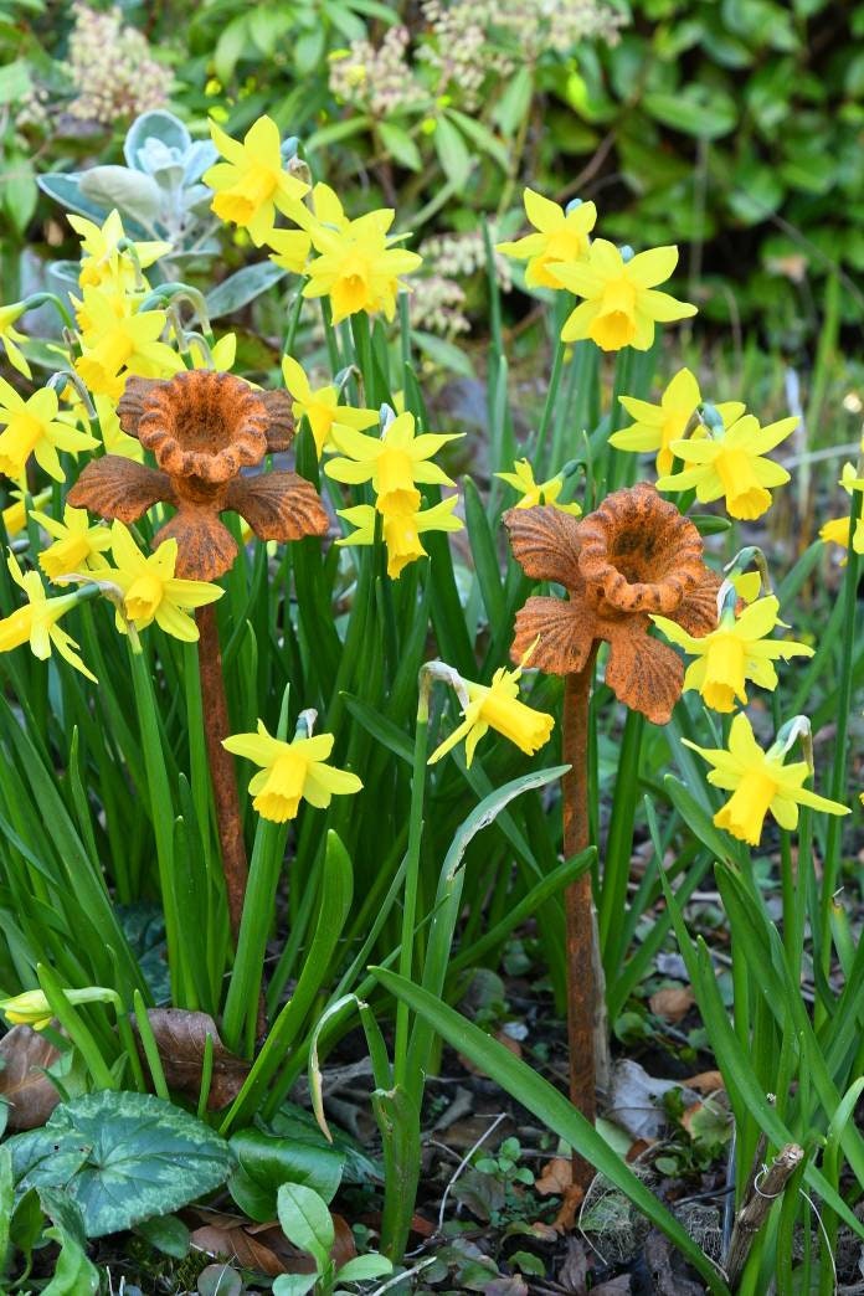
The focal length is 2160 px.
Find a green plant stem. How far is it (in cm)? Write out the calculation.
Location: (410, 879)
Opposite edges: (397, 1081), (421, 673)
Apparent span = √((421 − 397)² + (1081 − 673)²) = 409 px
Real span ≈ 18.9 cm
Distance from the camera = focal length × real span ÷ apparent span = 2160 × 18.9 ÷ 409 = 99.8 cm
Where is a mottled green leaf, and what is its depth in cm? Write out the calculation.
Location: (122, 1158)
Opposite edges: (13, 1156), (229, 1161)
Apparent span = √((229 − 13)² + (1161 − 1156)²) = 216 px
Real span ≈ 10.3 cm
Distance from the camera = focal length × real span ÷ apparent span = 2160 × 10.3 ÷ 216 = 103.0 cm
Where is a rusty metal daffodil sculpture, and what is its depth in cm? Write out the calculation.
Location: (638, 667)
Opposite edges: (571, 1096), (623, 490)
Apparent span = √((623 − 571)² + (1096 − 490)²) = 608 px
Real span ≈ 28.2 cm
Distance from the camera = focal length × real span ÷ apparent span = 2160 × 28.2 ÷ 608 = 100.2 cm
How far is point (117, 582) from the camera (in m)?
0.99
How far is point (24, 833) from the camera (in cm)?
110.7
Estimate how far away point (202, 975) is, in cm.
109.5
